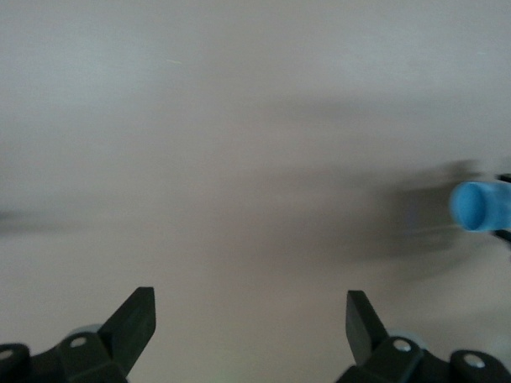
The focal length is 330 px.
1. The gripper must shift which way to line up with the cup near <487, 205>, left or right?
Right, that's it.
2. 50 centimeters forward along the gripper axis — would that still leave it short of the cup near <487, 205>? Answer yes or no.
No
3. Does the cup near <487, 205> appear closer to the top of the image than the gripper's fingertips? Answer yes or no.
Yes.
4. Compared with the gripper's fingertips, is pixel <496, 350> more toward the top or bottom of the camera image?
Pixel <496, 350> is closer to the bottom edge than the gripper's fingertips.
